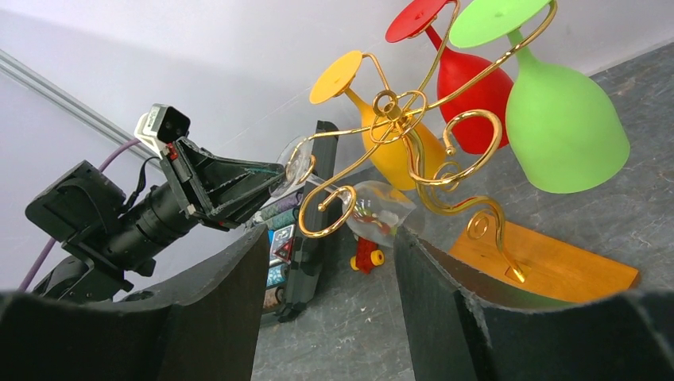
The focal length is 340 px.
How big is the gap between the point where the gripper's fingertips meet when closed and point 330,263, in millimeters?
599

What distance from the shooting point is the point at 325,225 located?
0.567m

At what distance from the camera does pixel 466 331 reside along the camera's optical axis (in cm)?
6.8

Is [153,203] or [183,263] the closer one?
[153,203]

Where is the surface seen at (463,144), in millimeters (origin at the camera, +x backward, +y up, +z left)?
(-401, 56, -150)

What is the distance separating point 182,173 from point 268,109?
0.471 m

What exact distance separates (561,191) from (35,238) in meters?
0.964

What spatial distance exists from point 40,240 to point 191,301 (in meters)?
0.919

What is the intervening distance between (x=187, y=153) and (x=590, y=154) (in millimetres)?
367

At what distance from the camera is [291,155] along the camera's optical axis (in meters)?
0.350

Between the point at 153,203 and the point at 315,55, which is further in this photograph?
the point at 315,55

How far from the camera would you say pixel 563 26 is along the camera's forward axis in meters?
0.541

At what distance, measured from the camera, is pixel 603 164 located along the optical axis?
275mm

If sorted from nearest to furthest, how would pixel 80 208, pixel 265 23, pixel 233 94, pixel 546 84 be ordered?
pixel 546 84
pixel 80 208
pixel 265 23
pixel 233 94

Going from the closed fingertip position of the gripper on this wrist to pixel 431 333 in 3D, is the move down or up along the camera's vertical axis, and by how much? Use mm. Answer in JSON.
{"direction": "down", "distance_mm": 22}

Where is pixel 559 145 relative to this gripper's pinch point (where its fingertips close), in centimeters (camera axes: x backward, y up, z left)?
(-11.7, 5.3, -17.7)

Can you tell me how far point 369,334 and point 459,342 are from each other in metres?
0.540

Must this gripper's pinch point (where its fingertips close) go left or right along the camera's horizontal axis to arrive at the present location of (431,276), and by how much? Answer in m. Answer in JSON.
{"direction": "right", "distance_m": 0.027}

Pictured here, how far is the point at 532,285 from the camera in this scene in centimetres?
42.7

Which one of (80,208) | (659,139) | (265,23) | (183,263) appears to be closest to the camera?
(80,208)

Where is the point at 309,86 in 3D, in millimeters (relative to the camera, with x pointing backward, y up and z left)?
(-718, 221, 54)

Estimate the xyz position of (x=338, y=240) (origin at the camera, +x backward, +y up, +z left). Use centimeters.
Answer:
(-75.2, -10.8, -0.8)

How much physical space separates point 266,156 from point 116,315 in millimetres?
889

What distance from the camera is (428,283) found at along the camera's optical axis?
9.5cm

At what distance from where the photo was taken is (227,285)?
9.0 centimetres

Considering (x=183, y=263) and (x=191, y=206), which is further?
(x=183, y=263)

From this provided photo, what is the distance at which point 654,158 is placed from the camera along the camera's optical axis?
43.5cm
